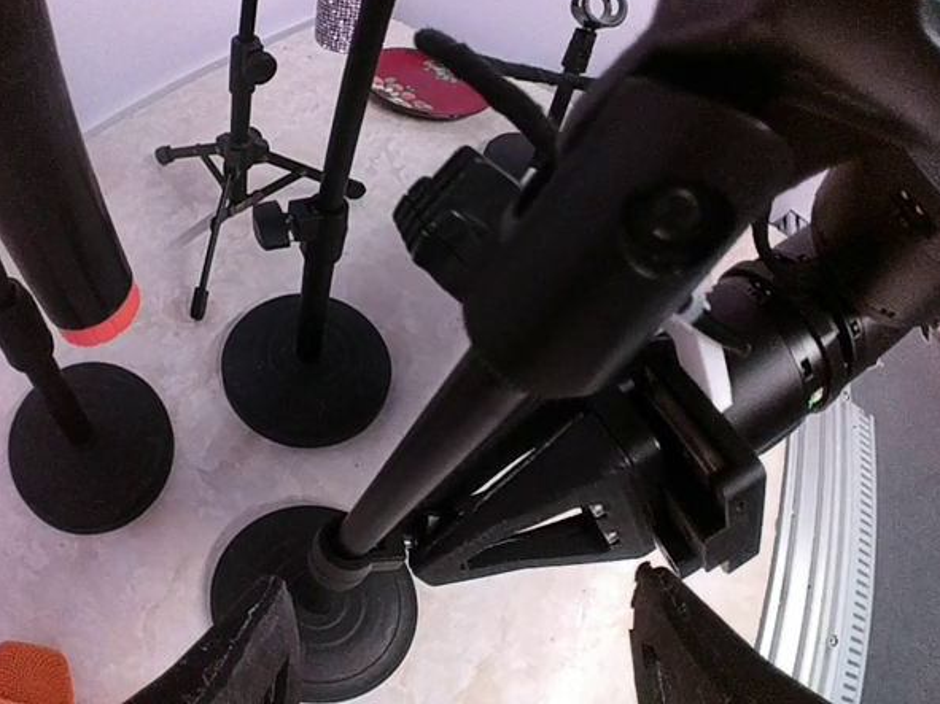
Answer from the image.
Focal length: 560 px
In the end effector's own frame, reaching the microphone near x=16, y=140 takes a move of 10.6 cm to the left, 8.2 cm up and 4.7 cm forward.
